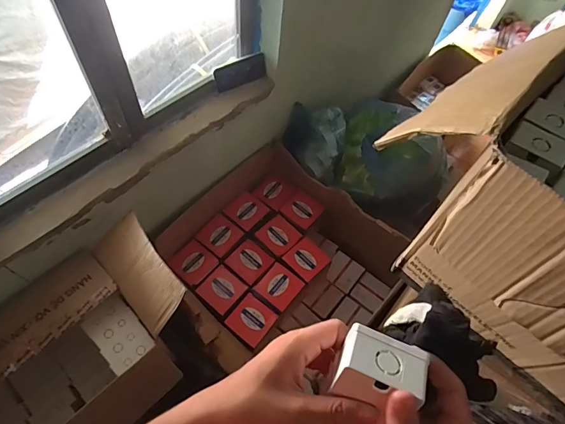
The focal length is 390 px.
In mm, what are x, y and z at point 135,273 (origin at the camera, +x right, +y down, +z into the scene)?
(-329, 137, 866)

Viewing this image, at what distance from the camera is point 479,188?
0.365 meters

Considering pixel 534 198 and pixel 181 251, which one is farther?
pixel 181 251

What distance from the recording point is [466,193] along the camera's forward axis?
38.8 cm

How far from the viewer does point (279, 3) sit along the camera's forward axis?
918 mm

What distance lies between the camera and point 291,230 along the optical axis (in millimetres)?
1330

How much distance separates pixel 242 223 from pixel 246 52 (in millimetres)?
535

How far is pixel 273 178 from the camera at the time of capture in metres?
1.406

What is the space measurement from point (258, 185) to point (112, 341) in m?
0.711

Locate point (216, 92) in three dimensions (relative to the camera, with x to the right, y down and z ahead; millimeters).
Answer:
(-182, -327, 1079)

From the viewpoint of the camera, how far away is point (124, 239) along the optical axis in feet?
2.935

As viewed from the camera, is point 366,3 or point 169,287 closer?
point 169,287

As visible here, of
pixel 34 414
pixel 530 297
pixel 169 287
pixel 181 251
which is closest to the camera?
pixel 530 297

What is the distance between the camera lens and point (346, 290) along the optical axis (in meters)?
1.395

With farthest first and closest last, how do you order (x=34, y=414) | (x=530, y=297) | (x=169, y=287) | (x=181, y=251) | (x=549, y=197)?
(x=181, y=251) → (x=34, y=414) → (x=169, y=287) → (x=530, y=297) → (x=549, y=197)

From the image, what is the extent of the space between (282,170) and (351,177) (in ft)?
0.842

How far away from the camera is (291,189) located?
1.429m

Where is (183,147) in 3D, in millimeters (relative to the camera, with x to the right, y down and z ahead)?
(-253, -165, 996)

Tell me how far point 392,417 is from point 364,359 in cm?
4.3

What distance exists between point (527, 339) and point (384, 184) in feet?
2.605

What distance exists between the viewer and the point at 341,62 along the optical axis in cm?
138.3

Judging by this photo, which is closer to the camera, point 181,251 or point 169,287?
point 169,287

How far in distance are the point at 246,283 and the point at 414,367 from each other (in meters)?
0.940
